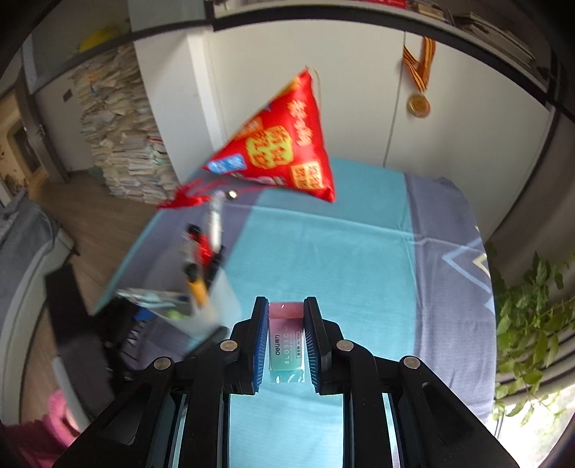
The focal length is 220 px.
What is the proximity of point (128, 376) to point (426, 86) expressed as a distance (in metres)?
0.72

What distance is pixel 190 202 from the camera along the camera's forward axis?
0.36 metres

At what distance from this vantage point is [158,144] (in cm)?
82.2

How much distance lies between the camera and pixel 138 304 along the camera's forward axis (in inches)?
5.82

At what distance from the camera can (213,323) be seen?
0.601 feet

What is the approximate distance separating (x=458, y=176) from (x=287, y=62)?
0.60 m

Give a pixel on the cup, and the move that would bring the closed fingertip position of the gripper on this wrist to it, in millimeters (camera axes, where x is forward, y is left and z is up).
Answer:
(212, 306), offset (39, 61, -13)

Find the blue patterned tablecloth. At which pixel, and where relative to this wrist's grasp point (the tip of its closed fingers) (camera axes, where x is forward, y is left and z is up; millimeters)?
[323, 252], offset (161, -50, 28)

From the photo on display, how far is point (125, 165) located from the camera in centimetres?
98.8

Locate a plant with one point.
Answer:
[531, 324]

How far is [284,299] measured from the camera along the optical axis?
0.26m

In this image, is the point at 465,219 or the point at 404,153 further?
the point at 404,153

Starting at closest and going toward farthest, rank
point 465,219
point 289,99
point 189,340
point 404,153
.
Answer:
point 189,340 → point 289,99 → point 465,219 → point 404,153

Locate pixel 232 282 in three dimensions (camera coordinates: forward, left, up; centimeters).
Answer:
(27.1, 6.7, -4.6)

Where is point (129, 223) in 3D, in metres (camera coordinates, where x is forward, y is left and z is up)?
(1.101, 0.947, 0.140)

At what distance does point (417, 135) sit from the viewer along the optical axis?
477 millimetres

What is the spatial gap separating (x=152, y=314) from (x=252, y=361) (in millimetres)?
184

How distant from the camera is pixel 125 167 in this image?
3.282 feet

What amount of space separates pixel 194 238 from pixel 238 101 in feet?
1.96

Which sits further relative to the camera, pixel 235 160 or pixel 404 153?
pixel 404 153
